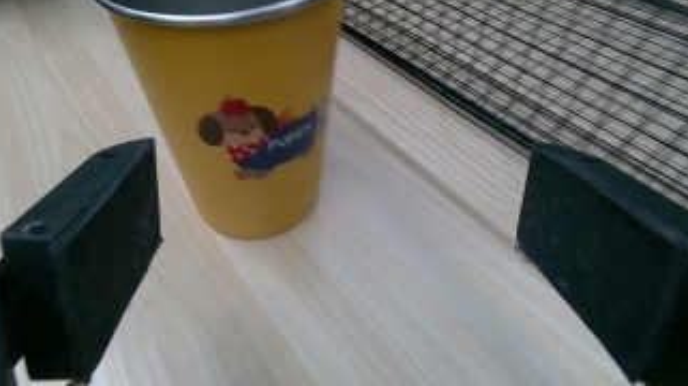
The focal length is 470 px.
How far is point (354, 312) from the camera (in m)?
0.177
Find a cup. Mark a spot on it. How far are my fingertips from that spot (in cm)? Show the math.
Where the fingertips would meet: pixel (329, 155), depth ≈ 11.2 cm
Cup: pixel (230, 76), depth ≈ 13.7 cm
Ahead = object depth - fingertip depth = 13.7 - 11.2 = 2.5 cm
Right of the fingertips ≈ -2.7 cm
Down from the fingertips ≈ -2.2 cm
Total distance = √(ahead² + right² + down²) = √(2.5² + (-2.7)² + (-2.2)²) = 4.3 cm
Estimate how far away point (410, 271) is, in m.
0.189
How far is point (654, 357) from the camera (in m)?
0.066
